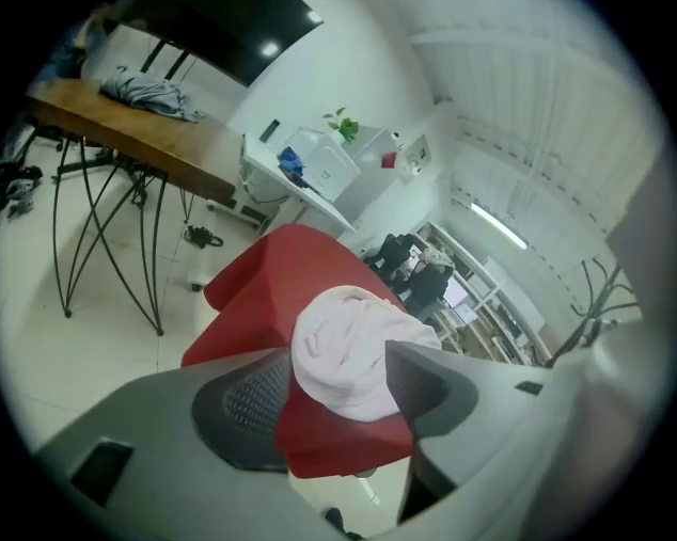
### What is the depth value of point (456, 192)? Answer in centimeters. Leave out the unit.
282.6

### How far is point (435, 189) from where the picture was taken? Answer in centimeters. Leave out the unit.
251.2

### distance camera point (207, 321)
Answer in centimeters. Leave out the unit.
65.0

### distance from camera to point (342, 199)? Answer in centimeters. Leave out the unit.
130.6

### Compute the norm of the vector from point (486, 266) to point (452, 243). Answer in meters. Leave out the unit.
1.835

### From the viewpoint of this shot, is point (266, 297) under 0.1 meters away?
no

